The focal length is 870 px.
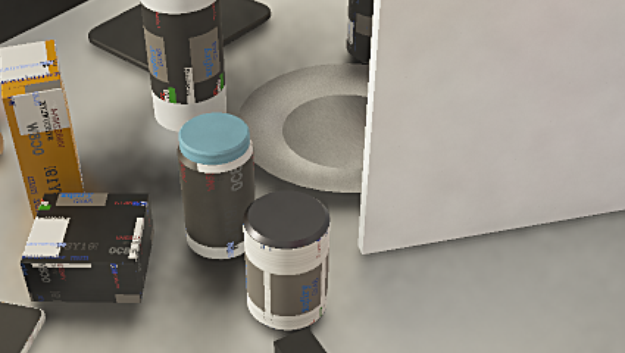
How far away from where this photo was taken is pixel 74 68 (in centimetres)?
113.5

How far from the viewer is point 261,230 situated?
730 millimetres

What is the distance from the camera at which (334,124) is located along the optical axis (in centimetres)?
103.2

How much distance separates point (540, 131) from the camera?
82.4cm

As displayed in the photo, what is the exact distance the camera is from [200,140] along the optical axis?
0.787m

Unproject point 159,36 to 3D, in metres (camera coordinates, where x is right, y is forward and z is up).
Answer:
(-0.167, 0.950, 0.154)

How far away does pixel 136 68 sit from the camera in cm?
113.5

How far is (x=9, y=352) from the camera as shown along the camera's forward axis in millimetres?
750

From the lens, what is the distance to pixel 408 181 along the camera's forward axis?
0.819m

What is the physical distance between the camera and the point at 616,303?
823 millimetres
